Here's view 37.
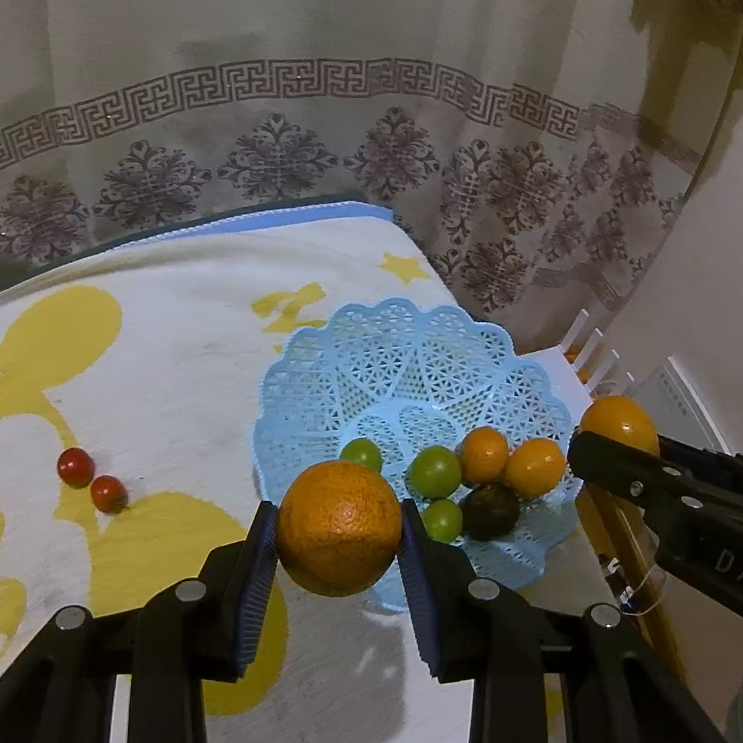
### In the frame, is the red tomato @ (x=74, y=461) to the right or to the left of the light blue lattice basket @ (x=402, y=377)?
left

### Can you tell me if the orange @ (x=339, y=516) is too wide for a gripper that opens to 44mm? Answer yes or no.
no

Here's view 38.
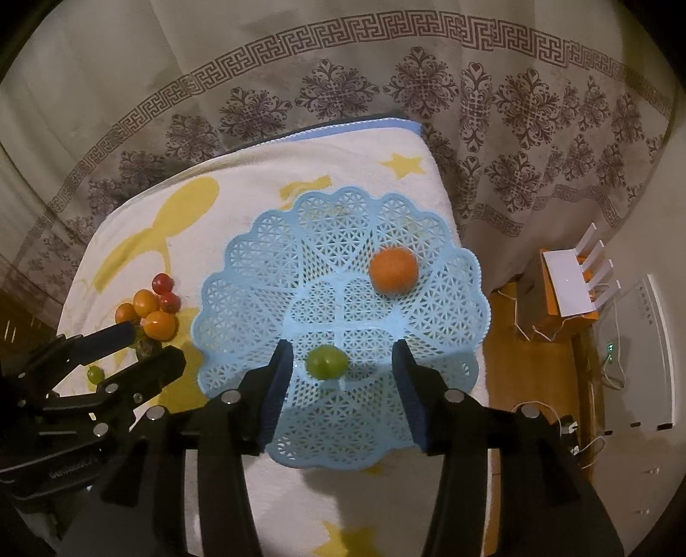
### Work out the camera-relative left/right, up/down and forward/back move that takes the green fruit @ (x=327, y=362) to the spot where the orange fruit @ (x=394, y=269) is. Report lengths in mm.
right by 49mm, up by 65mm, forward by 15mm

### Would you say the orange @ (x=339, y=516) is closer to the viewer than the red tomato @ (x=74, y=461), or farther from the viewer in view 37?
closer

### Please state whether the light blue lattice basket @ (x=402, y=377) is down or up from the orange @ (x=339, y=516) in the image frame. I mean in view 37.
up

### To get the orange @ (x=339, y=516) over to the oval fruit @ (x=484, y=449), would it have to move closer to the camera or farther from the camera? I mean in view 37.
farther

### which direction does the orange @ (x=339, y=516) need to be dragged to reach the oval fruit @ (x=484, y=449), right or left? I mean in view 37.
right

